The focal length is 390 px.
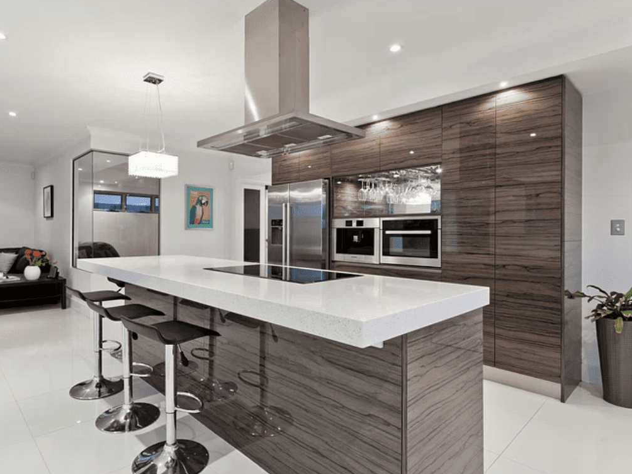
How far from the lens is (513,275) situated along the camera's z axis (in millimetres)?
2977

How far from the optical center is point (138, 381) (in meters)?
3.11

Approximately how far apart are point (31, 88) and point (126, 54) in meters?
1.47

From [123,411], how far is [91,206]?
12.3ft

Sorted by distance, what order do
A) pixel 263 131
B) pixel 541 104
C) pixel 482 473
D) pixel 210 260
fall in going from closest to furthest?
1. pixel 482 473
2. pixel 263 131
3. pixel 541 104
4. pixel 210 260

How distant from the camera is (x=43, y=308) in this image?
6019mm

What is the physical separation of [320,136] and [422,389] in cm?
172

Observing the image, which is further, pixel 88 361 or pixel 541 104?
pixel 88 361

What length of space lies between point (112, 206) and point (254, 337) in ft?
14.4

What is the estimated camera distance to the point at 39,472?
75.7 inches

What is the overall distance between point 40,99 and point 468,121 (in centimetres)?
426

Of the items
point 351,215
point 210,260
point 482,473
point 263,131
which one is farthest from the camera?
point 351,215

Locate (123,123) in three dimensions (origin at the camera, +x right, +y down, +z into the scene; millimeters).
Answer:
(-2468, -1453, 4950)

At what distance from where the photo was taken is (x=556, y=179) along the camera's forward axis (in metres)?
2.76

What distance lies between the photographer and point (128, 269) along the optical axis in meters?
2.56

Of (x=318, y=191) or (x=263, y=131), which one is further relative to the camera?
(x=318, y=191)

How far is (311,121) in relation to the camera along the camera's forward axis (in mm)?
2216

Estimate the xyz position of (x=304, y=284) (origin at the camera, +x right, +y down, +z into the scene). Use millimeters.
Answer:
(-55, 234, 1919)

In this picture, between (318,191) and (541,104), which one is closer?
(541,104)

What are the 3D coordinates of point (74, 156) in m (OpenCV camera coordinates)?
(-3.59, -1.20, 5.73)

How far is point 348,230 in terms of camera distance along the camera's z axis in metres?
4.19

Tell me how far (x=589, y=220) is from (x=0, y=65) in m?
5.00

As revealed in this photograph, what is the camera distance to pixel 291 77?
2403mm
